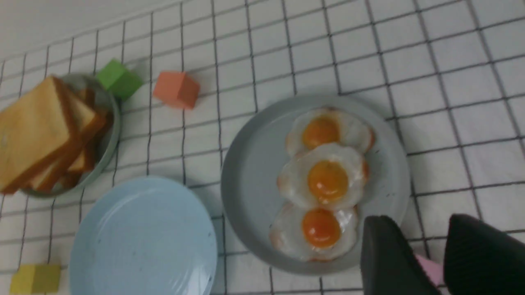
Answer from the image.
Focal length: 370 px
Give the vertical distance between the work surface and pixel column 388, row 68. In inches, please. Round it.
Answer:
0
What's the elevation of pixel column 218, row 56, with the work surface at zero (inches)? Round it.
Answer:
0
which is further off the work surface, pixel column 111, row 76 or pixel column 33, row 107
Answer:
pixel column 33, row 107
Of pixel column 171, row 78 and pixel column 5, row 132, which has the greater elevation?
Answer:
pixel column 5, row 132
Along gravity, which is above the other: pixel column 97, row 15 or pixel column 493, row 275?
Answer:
pixel column 493, row 275
